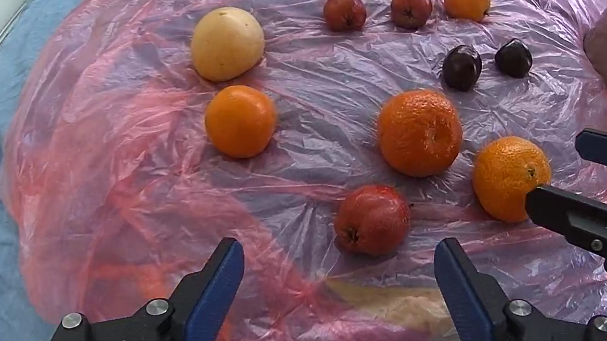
Is the list [the red apple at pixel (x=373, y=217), the pale yellow fruit at pixel (x=229, y=41)] already sorted by image x from smallest to largest, with x growing rightward? Return JSON.
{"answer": "no"}
When the wrist drifts left in the image from above the red apple, is it going away from or toward the pale yellow fruit at pixel (x=229, y=41)? Return JSON.
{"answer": "toward"}
Cropping away the lower part of the picture bit by bit, which of the pale yellow fruit at pixel (x=229, y=41) or the red apple is the last to remain? Return JSON.
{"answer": "the pale yellow fruit"}
